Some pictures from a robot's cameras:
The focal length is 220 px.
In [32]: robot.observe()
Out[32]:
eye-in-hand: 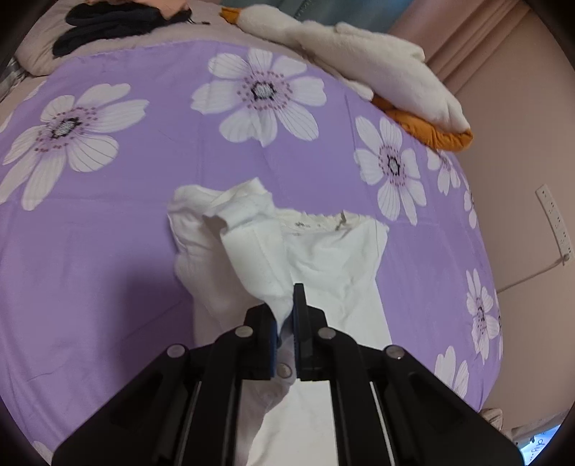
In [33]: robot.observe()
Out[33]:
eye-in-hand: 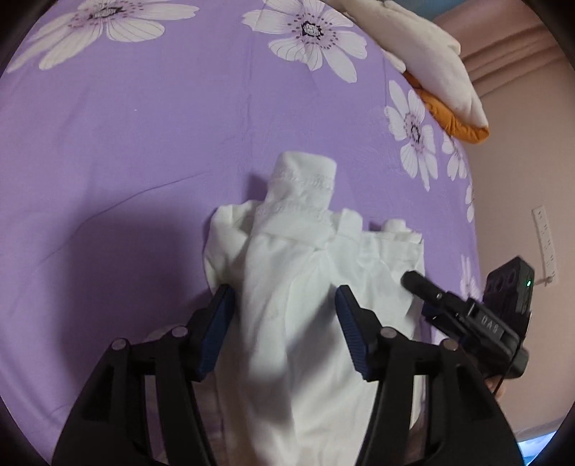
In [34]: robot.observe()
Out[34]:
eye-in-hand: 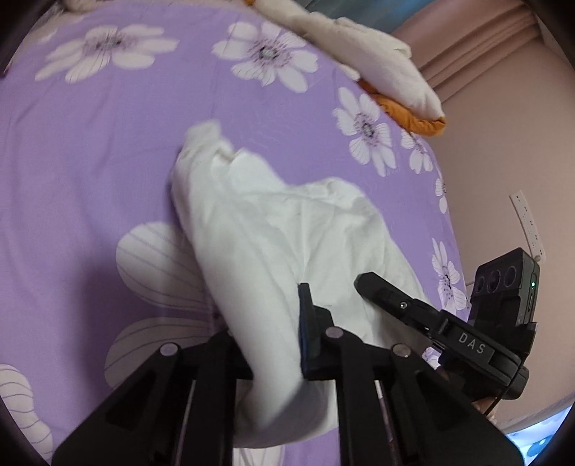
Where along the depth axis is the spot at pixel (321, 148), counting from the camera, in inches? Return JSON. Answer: {"result_in": 13.3}
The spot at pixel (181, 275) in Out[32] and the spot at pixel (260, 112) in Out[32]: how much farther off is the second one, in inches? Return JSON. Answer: {"result_in": 5.7}
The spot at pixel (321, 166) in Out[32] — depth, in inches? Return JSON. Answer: {"result_in": 12.5}
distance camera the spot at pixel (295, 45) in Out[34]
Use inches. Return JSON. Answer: {"result_in": 14.8}
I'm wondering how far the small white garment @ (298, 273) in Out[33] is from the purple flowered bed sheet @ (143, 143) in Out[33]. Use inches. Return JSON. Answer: {"result_in": 4.7}
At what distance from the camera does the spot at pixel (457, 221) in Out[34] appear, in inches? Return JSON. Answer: {"result_in": 40.0}
